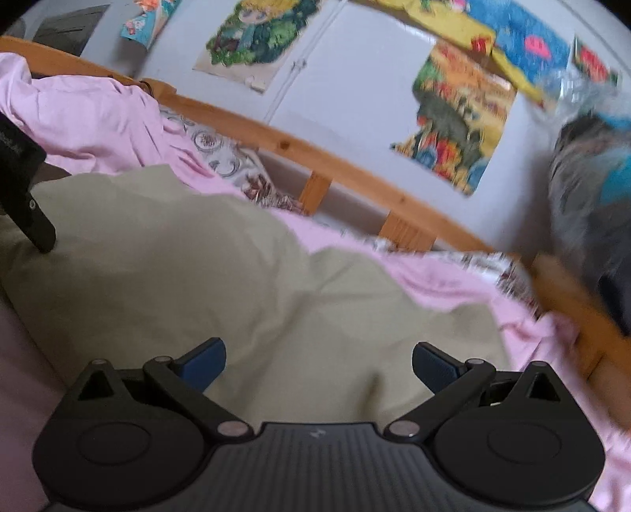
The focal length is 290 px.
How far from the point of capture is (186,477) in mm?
37

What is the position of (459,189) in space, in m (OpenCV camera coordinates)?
(0.346, -0.165, 0.640)

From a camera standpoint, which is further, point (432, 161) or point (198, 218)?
point (432, 161)

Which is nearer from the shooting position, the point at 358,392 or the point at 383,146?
the point at 358,392

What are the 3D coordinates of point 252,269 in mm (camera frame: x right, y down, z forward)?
(-65, 14, 302)

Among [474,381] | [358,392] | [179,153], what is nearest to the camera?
[474,381]

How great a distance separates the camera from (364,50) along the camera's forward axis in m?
0.609

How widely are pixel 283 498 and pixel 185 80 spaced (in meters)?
0.916

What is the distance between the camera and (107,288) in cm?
16.5

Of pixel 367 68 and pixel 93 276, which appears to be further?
pixel 367 68

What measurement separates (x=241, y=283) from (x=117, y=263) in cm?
12.0

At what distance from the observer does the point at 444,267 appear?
466 mm

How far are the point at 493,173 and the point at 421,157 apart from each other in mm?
195

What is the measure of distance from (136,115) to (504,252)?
85.3 centimetres

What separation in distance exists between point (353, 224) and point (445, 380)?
565 mm

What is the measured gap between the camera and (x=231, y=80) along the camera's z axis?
25.99 inches

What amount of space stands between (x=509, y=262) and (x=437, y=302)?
23.3cm

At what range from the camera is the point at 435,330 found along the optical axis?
30.4 centimetres

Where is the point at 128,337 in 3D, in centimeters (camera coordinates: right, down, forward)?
(-11.3, 4.7, 14.6)

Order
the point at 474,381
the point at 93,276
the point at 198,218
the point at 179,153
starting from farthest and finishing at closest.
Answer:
the point at 179,153 > the point at 198,218 > the point at 93,276 > the point at 474,381

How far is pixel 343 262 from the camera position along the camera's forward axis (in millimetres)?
345

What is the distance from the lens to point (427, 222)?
597mm

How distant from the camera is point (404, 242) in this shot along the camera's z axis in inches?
24.10
